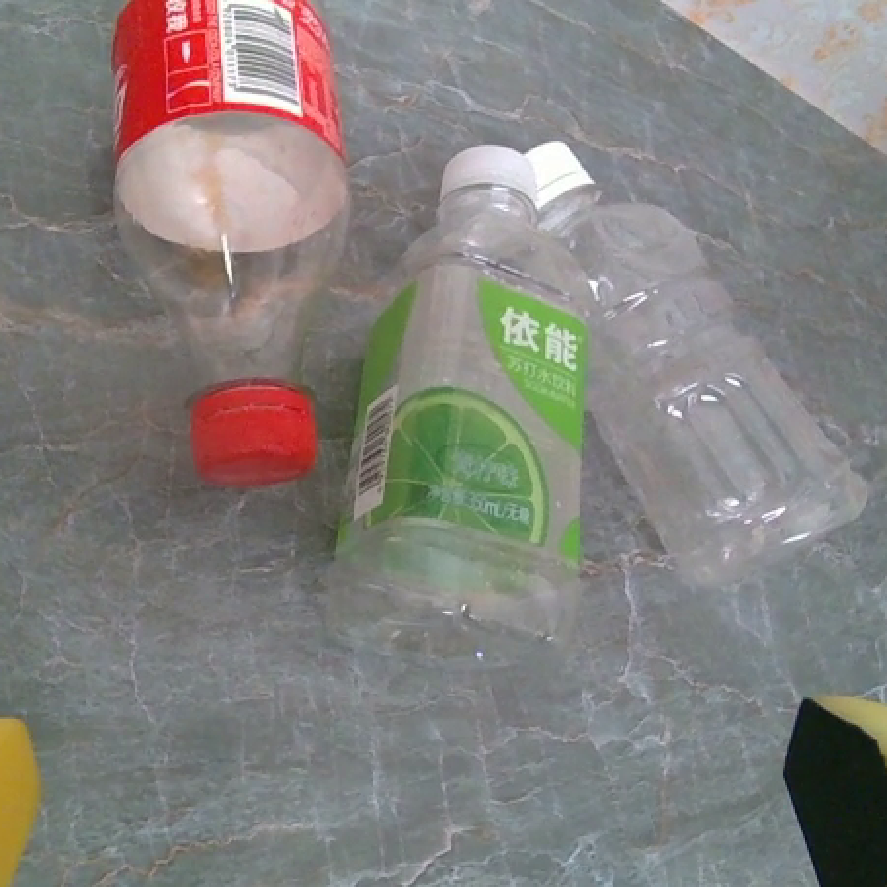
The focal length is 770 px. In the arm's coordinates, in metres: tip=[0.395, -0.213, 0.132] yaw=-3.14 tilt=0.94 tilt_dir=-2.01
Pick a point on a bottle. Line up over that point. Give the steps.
Bottle: at (233, 174)
Spot straight below the gripper: (178, 746)
Error right in the picture ≈ -0.013 m, ignoring height (the point only appears right of the landing spot because of the viewpoint)
Error up in the picture ≈ 0.129 m
Picture right, in the arm's axes = (cos(yaw), sin(yaw)) = (cos(-3.14), sin(-3.14)) = (-1.000, -0.002)
Picture up, in the arm's axes = (-sin(yaw), cos(yaw)) = (0.002, -1.000)
Move = error right × picture right + error up × picture up = -0.013 × (-1.000, -0.002) + 0.129 × (0.002, -1.000) = (0.013, -0.129) m
Target = tip + move = (0.395, -0.213) + (0.013, -0.129) = (0.408, -0.342) m
Length of the move = √(0.013² + (-0.129)²) = 0.130 m
Already lined up (within 0.02 m)? 0.130 ≥ 0.02, so no
